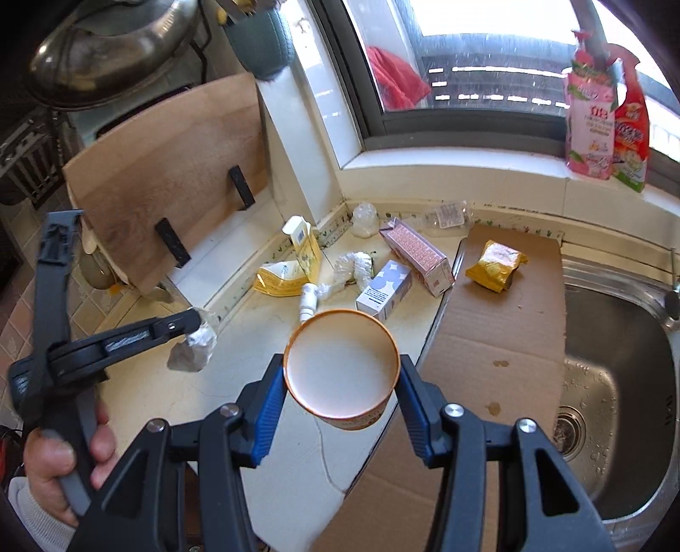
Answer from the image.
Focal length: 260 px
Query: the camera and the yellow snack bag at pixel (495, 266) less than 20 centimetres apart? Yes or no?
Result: no
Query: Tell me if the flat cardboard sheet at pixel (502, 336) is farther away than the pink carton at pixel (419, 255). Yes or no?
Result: no
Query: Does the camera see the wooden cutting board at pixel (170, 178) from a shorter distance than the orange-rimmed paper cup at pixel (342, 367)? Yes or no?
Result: no
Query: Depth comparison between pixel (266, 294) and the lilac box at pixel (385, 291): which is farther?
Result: pixel (266, 294)
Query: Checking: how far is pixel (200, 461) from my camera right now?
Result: around 5.2 centimetres
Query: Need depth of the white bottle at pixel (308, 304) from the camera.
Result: around 36.7 centimetres
